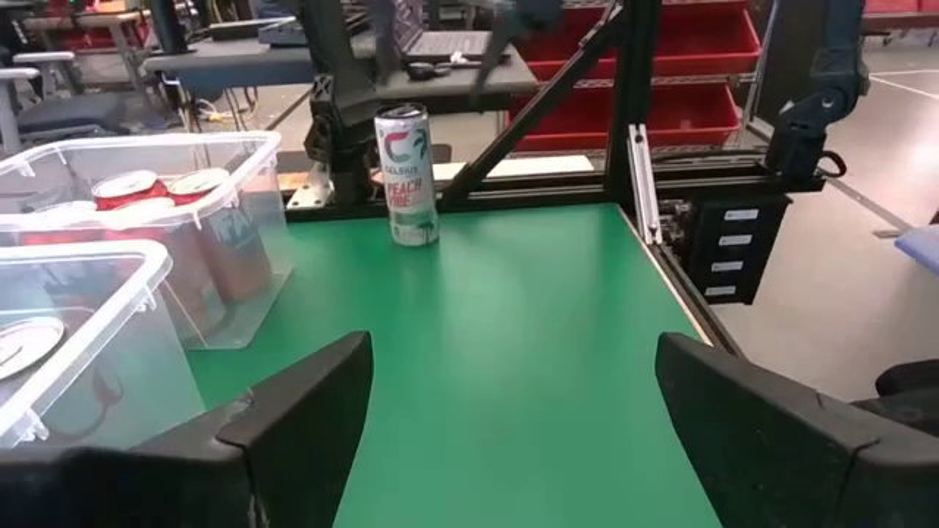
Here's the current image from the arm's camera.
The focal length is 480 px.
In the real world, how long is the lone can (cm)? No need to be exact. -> 16
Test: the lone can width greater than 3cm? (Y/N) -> Y
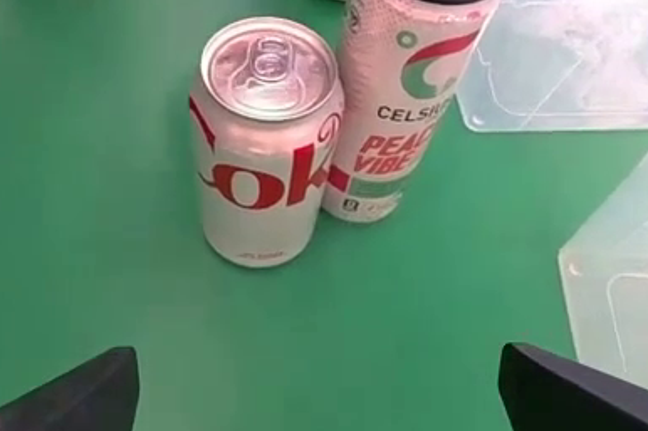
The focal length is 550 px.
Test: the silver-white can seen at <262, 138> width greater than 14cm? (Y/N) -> N
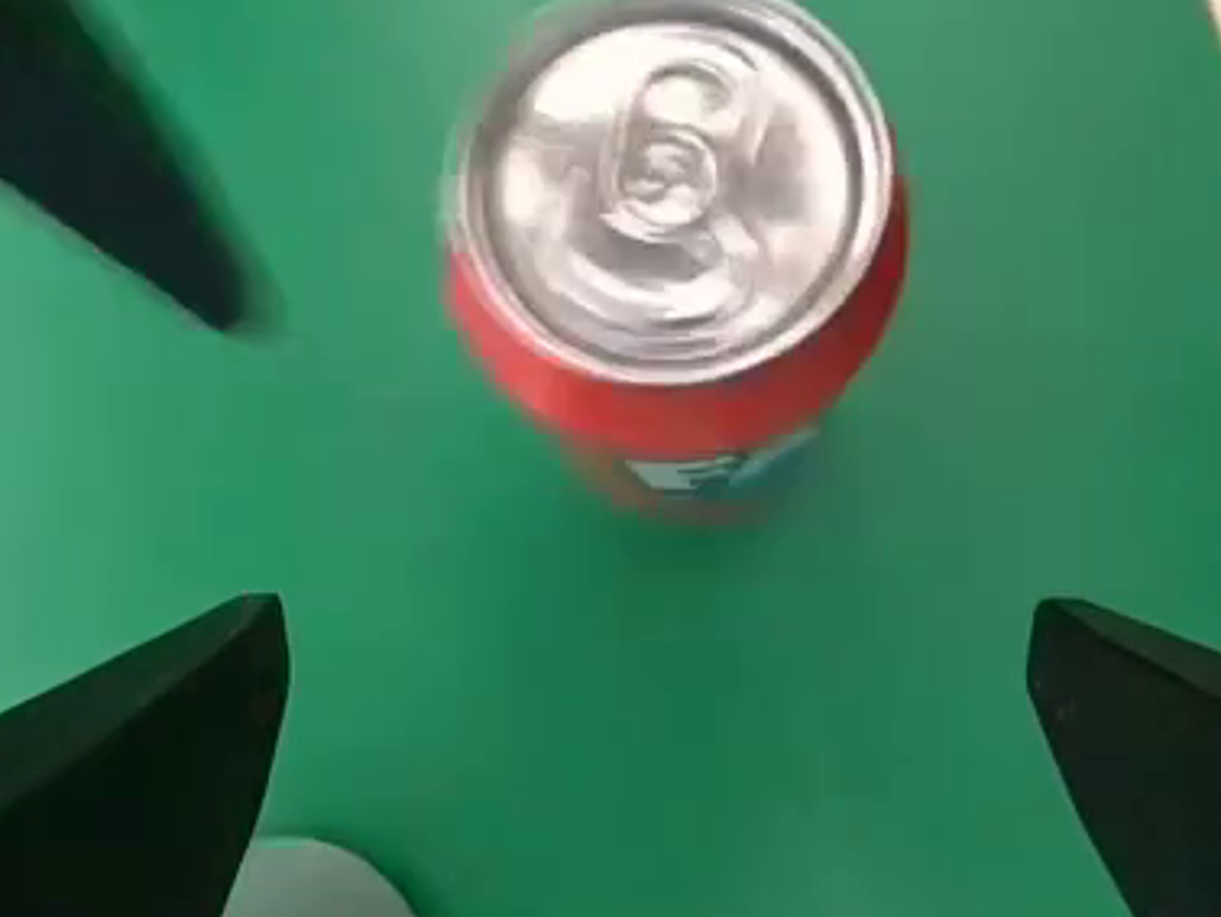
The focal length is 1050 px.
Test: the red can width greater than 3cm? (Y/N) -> Y
